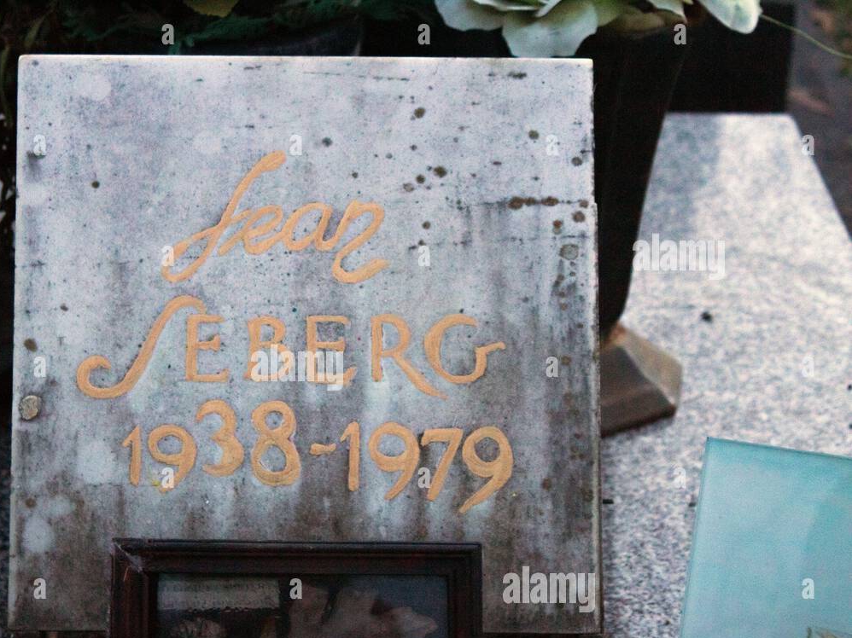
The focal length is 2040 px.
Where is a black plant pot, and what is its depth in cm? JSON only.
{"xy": [615, 190], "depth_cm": 143.0}
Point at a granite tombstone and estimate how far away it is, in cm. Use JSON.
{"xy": [303, 317], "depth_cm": 111.0}
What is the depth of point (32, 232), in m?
1.117
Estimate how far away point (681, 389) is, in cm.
152.1
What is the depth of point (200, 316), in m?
1.111
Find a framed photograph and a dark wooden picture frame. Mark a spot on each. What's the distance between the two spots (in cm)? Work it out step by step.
Framed photograph: at (296, 623), depth ≈ 107.1 cm
Dark wooden picture frame: at (282, 563), depth ≈ 106.1 cm
Gap across the image ≈ 3.4 cm
Depth gap = 107.1 - 106.1 = 1.0 cm
Total distance = sqrt(gap across the image^2 + depth gap^2) = sqrt(3.4^2 + 1.0^2) = 3.5 cm
